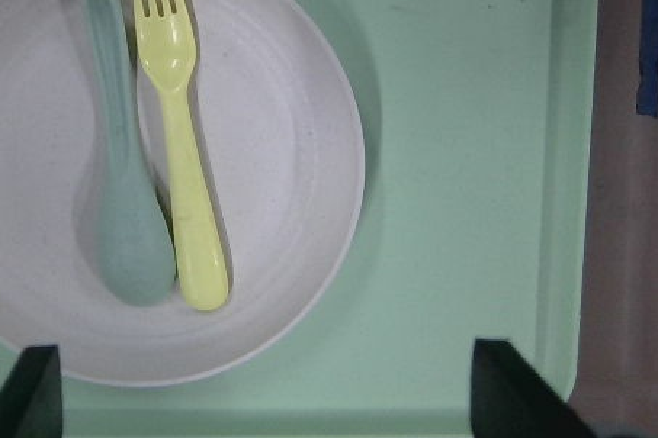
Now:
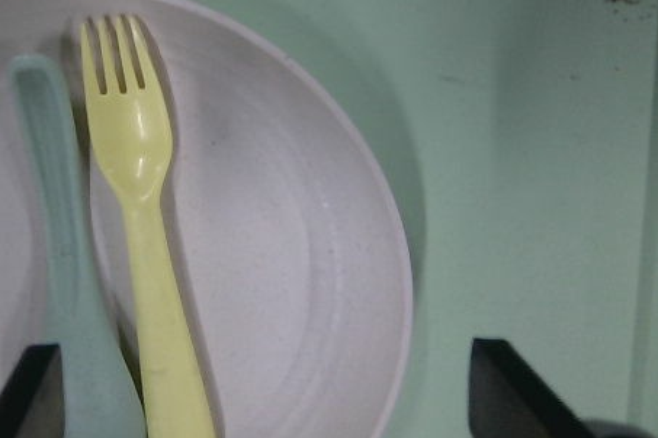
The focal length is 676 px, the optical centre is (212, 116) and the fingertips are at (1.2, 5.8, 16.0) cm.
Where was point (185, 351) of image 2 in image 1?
[204, 205]
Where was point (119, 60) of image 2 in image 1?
out of view
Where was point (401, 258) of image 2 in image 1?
[358, 139]
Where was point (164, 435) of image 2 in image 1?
[189, 268]
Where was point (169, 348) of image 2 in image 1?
[192, 201]
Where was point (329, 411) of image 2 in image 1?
[309, 254]
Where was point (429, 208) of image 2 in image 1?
[384, 105]
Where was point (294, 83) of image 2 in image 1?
[284, 9]
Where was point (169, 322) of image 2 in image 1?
[192, 182]
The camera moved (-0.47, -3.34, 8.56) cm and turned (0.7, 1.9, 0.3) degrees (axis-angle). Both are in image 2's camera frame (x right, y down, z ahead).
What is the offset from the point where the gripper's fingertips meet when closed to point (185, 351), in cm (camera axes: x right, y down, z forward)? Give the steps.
Match in image 1: (204, 205)
Lens distortion: small
Without the rotation = (204, 205) rotated by (-0.7, -1.9, -0.3) degrees = (182, 214)
Shift in y = 214 − 351 = -137 px
Pixels from centre = 214 − 116 = 98 px
Depth = (focal length × move down − pixels from centre × move ahead) ÷ shift = (676 × (-3.34) − 98 × 8.56) ÷ (-137) = (-2257.84 − 838.88) ÷ (-137) = -3096.72 ÷ (-137) = 22.6 cm
Right of the camera = (x − centre x) × depth ÷ focal length = (185 − 212) × 22.6 ÷ 676 = -0.9 cm
Down from the camera = (y − centre y) × depth ÷ focal length = (351 − 116) × 22.6 ÷ 676 = 7.9 cm
From the fingertips = (right, down, depth) − fingertips = (-0.9, 7.9, 22.6) − (1.2, 5.8, 16.0) = (-2.1, 2.1, 6.6) cm
Between the fingers? no
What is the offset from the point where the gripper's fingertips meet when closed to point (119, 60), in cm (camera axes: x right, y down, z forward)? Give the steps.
Match in image 1: out of view, so can't triangulate
Depth by eye ≈ 20.9 cm
Right of the camera = (x − centre x) × depth ÷ focal length = (119 − 212) × 20.9 ÷ 676 = -2.9 cm
Down from the camera = (y − centre y) × depth ÷ focal length = (60 − 116) × 20.9 ÷ 676 = -1.7 cm
From the fingertips = (right, down, depth) − fingertips = (-2.9, -1.7, 20.9) − (1.2, 5.8, 16.0) = (-4.1, -7.5, 4.9) cm
Between the fingers? no
